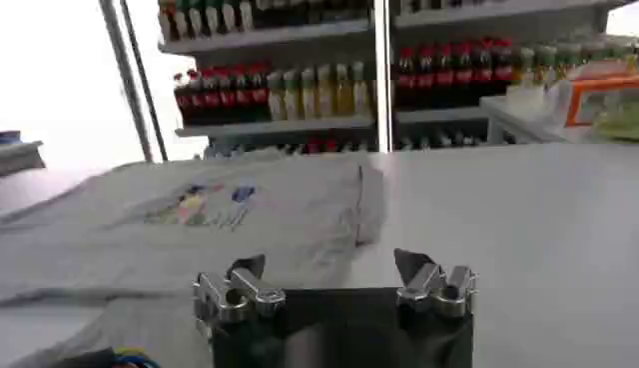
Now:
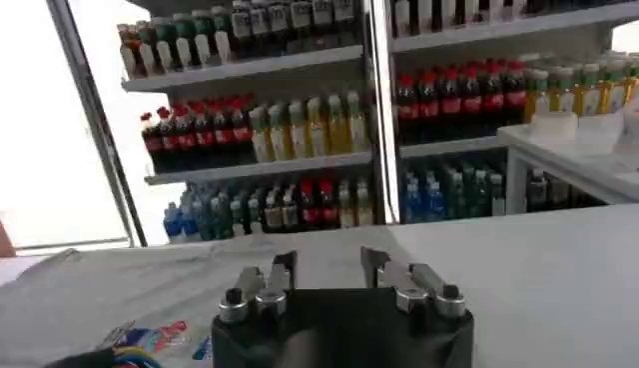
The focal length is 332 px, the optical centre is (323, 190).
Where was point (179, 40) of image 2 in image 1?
[208, 8]
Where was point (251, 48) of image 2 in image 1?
[271, 19]
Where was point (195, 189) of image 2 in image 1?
[216, 144]
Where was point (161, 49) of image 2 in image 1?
[192, 16]
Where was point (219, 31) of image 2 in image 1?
[243, 2]
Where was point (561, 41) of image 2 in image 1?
[557, 22]
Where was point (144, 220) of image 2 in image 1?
hidden
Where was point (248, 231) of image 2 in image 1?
hidden
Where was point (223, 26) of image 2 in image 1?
out of view
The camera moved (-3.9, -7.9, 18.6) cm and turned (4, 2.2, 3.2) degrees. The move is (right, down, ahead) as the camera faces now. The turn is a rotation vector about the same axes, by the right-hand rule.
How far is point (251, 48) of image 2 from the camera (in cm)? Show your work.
In image 1: (271, 19)
Lens distortion: small
With the camera's turn undone = (271, 19) rotated by (-4, -2.2, -3.2) degrees = (251, 50)
Shift in y = 50 - 48 = 2 px, too small to triangulate
Estimated depth: about 117.8 cm
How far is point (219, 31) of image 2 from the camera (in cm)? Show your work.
In image 1: (243, 2)
Lens distortion: small
With the camera's turn undone = (243, 2) rotated by (-4, -2.2, -3.2) degrees = (223, 35)
Shift in x = 223 - 219 = 4 px, too small to triangulate
Estimated depth: about 114.0 cm
